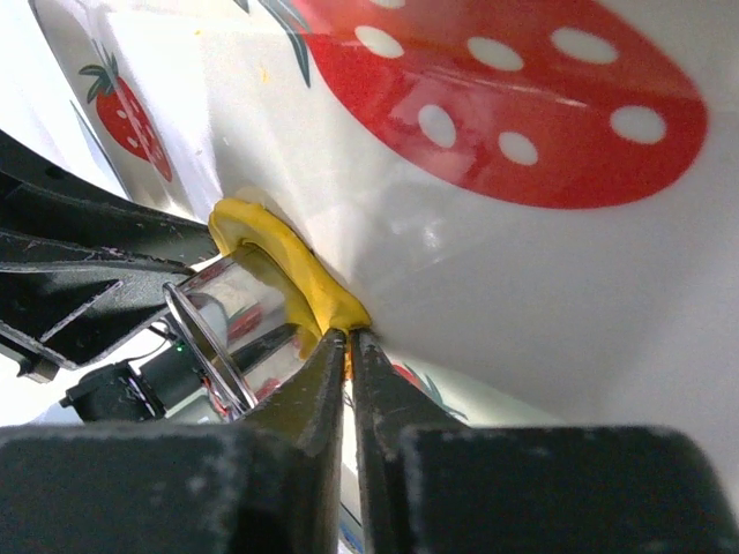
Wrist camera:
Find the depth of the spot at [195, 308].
about 15.4cm
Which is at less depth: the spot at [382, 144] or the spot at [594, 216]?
the spot at [594, 216]
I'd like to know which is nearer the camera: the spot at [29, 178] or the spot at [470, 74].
the spot at [470, 74]
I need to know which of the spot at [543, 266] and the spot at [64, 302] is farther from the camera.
the spot at [64, 302]
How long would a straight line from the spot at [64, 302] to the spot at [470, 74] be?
about 20.5cm
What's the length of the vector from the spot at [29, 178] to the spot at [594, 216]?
about 23.0cm
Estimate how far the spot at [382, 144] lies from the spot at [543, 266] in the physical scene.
about 3.5cm
